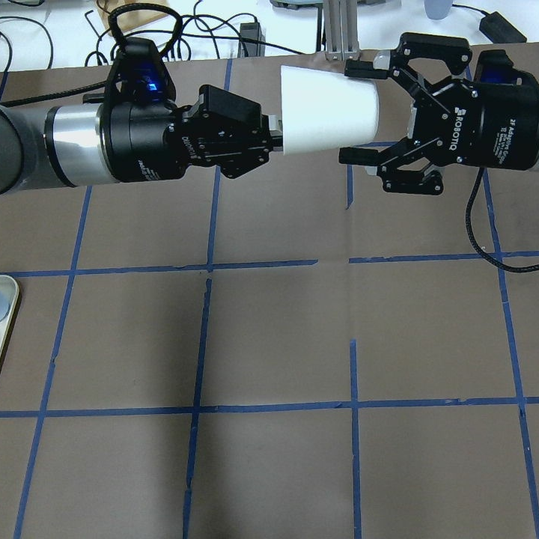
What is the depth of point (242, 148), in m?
0.51
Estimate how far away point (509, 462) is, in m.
0.74
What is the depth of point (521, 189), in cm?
92.2
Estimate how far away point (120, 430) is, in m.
0.79
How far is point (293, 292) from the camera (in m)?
0.87
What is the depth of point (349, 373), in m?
0.81
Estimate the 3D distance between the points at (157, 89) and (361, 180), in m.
0.48
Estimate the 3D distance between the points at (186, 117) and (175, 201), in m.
0.51
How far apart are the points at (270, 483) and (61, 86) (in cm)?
90.7
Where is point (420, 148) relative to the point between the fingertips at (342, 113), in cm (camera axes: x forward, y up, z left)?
-0.1, -3.3, -7.2
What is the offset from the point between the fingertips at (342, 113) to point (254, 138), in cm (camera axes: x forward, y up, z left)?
0.8, -2.1, 8.2
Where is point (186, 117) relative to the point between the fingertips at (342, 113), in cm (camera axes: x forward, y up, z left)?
-1.4, -0.8, 14.0
